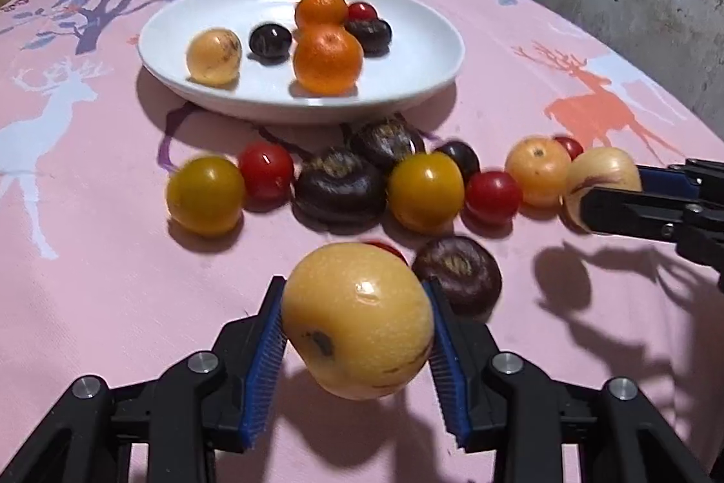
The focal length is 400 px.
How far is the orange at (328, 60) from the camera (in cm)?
26.1
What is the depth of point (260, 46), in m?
0.279
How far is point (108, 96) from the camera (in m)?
0.254
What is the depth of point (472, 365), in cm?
7.8
